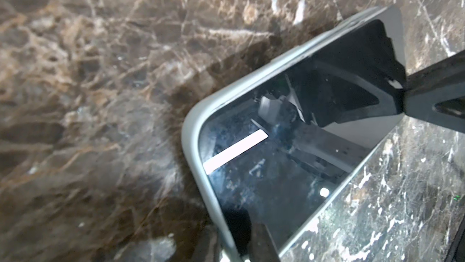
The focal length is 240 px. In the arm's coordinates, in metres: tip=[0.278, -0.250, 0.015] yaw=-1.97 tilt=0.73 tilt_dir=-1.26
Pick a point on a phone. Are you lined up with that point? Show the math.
Phone: pixel (286, 133)
Going straight down, the gripper lands at: (231, 241)
Gap right in the picture ≈ 0.027 m
Gap up in the picture ≈ 0.037 m
Picture right, in the arm's axes = (cos(yaw), sin(yaw)) = (cos(-1.97), sin(-1.97)) = (-0.389, -0.921)
Picture up, in the arm's axes = (-sin(yaw), cos(yaw)) = (0.921, -0.389)
Move = gap right · picture right + gap up · picture up = 0.027 · (-0.389, -0.921) + 0.037 · (0.921, -0.389) = (0.024, -0.039) m
Goal = tip + move = (0.278, -0.250) + (0.024, -0.039) = (0.302, -0.289) m
Length of the move = √(0.024² + (-0.039)²) = 0.046 m
Lined up (within 0.02 m)? 0.046 ≥ 0.02, so no
